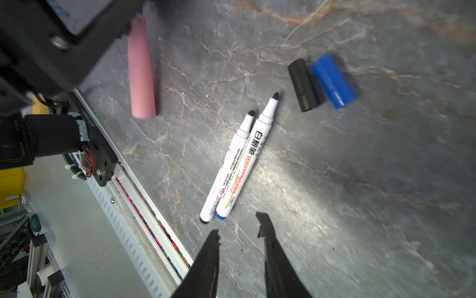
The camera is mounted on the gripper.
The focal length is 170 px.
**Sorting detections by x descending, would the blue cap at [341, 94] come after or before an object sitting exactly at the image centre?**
before

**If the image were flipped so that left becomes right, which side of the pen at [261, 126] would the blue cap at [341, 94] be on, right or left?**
left

